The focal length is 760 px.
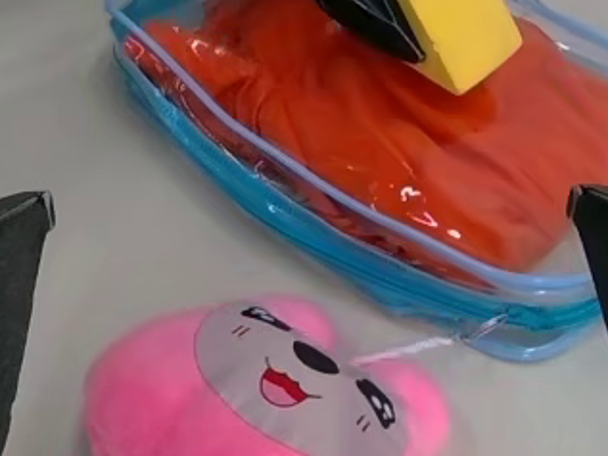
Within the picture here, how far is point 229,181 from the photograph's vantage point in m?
0.284

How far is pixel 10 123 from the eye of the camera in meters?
0.324

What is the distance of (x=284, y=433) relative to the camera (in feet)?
0.603

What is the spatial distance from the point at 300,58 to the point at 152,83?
0.204 feet

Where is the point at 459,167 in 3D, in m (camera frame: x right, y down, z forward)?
(0.058, -0.023, 0.288)

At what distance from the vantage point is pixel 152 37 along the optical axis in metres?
0.305

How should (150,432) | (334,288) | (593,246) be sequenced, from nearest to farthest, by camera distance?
1. (593,246)
2. (150,432)
3. (334,288)

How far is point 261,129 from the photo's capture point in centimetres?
29.2

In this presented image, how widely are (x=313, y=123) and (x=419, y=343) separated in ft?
0.298

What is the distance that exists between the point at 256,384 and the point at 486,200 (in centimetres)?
12.6

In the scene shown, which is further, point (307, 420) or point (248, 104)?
point (248, 104)

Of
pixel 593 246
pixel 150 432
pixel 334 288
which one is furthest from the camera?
pixel 334 288

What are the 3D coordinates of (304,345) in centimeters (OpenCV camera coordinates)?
(0.0, 3.1, 21.0)

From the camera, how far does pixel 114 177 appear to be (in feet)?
1.006

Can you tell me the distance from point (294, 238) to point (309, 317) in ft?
0.129

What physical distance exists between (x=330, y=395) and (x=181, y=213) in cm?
12.4

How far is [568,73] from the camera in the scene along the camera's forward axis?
34.1 cm

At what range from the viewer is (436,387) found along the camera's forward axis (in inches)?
9.49

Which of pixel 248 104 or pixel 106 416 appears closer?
pixel 106 416

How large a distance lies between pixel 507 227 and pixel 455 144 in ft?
0.131

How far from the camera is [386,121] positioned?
29.3cm

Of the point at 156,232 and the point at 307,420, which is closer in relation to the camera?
the point at 307,420

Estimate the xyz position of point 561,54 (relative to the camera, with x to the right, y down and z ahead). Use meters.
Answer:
(0.119, -0.081, 0.349)
